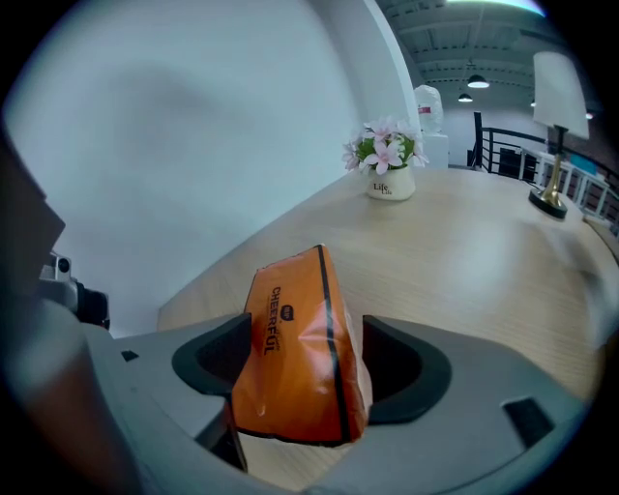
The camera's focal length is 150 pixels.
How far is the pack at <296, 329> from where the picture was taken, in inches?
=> ~3 inches
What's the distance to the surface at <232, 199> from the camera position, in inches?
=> ~15 inches
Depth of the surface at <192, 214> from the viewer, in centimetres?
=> ~31 centimetres
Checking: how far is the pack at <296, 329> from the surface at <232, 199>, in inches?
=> ~15 inches
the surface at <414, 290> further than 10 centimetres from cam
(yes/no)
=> yes
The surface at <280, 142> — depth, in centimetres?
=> ~42 centimetres
